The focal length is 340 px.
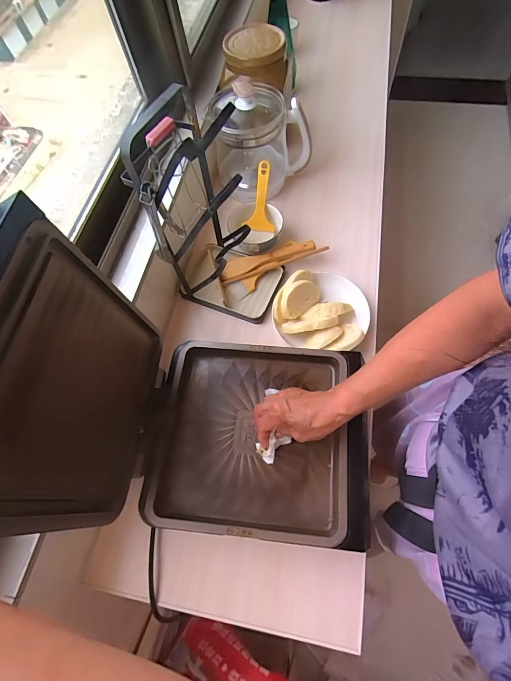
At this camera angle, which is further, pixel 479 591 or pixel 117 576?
pixel 117 576

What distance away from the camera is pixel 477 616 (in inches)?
8.30

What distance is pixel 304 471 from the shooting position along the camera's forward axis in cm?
49.2

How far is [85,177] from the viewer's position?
73.2cm

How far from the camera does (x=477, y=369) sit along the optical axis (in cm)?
37.2

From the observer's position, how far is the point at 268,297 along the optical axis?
2.188 ft

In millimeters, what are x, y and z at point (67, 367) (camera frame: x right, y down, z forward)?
(-207, 29, 390)

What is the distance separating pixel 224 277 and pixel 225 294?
0.036 m

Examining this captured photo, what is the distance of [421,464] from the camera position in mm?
394

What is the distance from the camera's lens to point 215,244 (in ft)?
2.419

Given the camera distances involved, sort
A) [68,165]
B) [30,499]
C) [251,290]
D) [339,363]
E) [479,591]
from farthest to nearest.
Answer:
[68,165], [251,290], [339,363], [30,499], [479,591]

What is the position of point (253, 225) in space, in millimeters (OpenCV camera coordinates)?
(-4, -243, 718)

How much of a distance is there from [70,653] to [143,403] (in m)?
0.346

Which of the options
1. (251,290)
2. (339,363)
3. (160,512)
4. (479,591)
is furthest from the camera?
(251,290)

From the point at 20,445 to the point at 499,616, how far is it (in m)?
0.384

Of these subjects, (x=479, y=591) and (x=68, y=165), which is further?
(x=68, y=165)

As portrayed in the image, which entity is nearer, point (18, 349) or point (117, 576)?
point (18, 349)

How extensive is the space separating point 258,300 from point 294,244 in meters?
0.139

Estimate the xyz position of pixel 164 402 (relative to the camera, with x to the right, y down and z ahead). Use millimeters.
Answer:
(-139, 95, 540)

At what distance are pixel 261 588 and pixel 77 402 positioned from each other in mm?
365

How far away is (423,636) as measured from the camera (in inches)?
40.25

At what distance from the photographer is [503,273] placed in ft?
0.934

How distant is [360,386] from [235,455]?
0.217m
